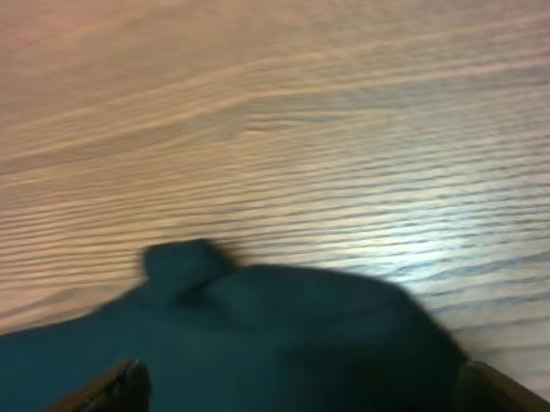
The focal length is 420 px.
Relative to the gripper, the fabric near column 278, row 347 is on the left.
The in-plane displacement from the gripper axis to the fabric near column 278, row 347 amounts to 1.2 cm left and 6.7 cm down.
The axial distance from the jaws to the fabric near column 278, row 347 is 9.1 cm.
